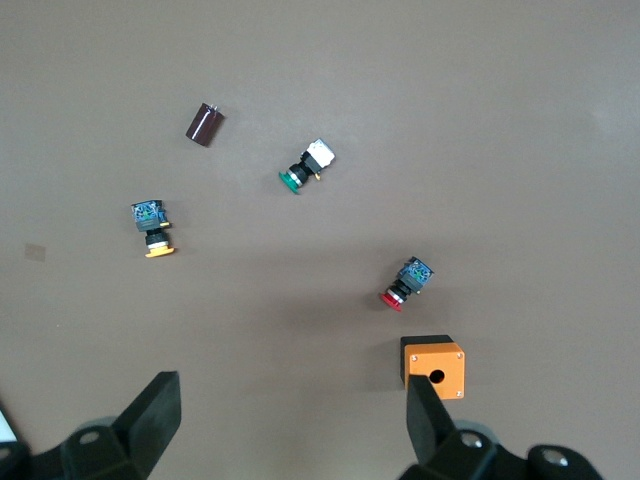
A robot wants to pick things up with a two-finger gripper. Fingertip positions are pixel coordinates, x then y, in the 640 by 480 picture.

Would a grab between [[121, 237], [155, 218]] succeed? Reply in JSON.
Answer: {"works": false, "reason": "finger_hits_object"}

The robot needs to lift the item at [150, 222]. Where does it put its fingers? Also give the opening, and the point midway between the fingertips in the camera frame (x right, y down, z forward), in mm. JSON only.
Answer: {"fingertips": [[132, 227], [182, 219]], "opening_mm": 73, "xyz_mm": [-238, -26, 557]}

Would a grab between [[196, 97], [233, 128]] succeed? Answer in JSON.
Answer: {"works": true}

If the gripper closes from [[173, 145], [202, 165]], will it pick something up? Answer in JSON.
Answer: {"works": false, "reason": "misses"}

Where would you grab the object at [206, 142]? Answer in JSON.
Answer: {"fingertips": [[191, 116], [222, 136]]}

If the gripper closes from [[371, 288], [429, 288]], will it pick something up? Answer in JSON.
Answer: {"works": true}

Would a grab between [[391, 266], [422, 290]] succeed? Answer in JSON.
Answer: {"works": true}

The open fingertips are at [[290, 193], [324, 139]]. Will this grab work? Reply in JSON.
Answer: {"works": true}

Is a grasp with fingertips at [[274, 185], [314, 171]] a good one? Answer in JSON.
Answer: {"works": false, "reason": "finger_hits_object"}

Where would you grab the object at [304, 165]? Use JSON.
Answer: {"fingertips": [[294, 152], [322, 183]]}

